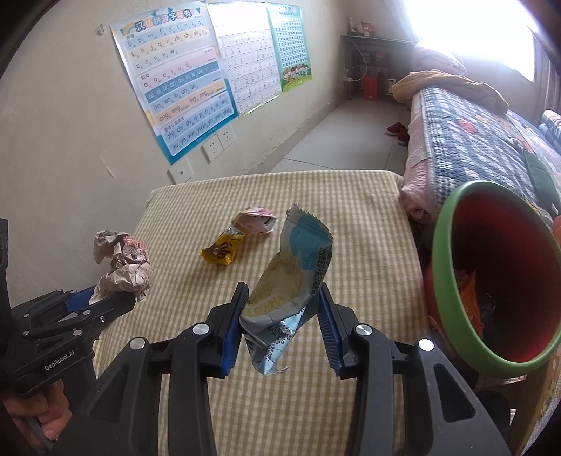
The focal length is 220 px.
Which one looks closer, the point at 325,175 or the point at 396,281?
the point at 396,281

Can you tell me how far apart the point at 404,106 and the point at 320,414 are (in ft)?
8.064

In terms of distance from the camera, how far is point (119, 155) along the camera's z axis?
1.616ft

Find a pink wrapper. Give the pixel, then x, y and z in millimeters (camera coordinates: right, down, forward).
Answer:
(257,220), at (-33, -23, 311)

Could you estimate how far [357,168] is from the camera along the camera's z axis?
1107 mm

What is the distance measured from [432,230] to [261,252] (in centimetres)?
28.0

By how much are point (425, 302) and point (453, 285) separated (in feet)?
0.306

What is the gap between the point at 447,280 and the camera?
0.499 ft

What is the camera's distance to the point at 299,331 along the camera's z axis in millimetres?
237

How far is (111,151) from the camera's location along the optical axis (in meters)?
0.462

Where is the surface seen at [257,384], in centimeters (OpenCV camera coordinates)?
(-2.7, 16.9, 20.4)

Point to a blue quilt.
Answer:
[470,140]

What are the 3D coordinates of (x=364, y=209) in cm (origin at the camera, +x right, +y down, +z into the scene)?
(13.6, -4.4, 33.2)

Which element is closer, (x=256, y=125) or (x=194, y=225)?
(x=194, y=225)

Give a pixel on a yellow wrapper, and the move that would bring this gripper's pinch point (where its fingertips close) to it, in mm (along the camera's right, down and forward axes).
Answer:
[222, 250], offset (-85, -17, 175)

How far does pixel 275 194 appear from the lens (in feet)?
1.273

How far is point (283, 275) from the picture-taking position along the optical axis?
3.94 inches

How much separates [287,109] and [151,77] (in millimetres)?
863

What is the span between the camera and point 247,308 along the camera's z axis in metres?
0.096
